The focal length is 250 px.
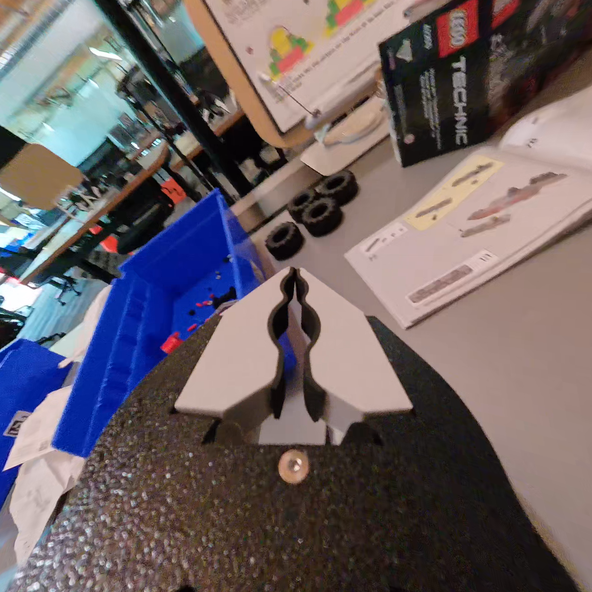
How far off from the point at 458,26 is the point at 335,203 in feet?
0.620

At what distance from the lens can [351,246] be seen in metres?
0.310

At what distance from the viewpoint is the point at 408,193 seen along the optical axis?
0.313 metres

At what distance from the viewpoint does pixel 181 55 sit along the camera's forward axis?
193.13 inches

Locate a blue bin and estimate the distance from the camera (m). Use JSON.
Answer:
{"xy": [179, 288], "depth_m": 0.458}

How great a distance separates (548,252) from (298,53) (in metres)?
0.364

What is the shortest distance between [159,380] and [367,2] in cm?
46.8

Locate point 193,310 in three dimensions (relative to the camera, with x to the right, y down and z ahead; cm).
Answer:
(-16.7, 2.3, 40.6)

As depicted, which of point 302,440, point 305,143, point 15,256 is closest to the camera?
point 302,440

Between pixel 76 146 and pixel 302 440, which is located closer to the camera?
pixel 302 440

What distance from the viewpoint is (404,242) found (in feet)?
0.884

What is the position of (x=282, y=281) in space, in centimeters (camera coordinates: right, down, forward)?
(-0.6, -0.7, 11.9)

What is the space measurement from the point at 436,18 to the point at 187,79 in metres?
2.292

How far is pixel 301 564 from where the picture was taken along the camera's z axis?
0.039m

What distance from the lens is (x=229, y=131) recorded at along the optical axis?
1470 millimetres

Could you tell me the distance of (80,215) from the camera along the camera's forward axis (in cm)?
166.7

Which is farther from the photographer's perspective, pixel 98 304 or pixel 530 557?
pixel 98 304

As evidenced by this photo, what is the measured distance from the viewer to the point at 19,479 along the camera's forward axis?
31.6 centimetres

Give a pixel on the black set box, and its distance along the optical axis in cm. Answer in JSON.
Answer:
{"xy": [474, 73], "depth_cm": 24.8}
